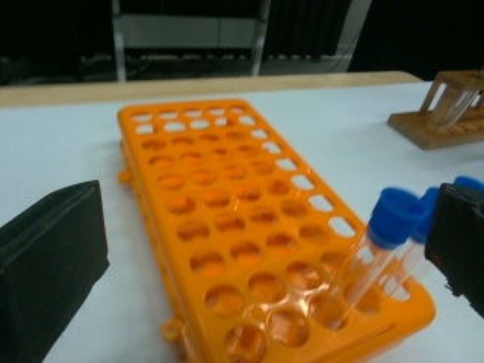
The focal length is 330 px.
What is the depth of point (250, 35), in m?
1.84
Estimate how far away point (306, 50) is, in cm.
257.6
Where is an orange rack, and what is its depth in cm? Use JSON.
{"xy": [254, 230], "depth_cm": 19.1}
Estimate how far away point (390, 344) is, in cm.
15.5
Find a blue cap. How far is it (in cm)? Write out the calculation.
Pixel: (400, 212)
Edges: (375, 242), (411, 193)
Size in the image = √((411 − 375)² + (242 − 193)²) = 61 px
True size ≈ 2.1 cm
Distance from the camera = focal length × true size / size in the image = 330 × 2.1 / 61 = 11.4 cm
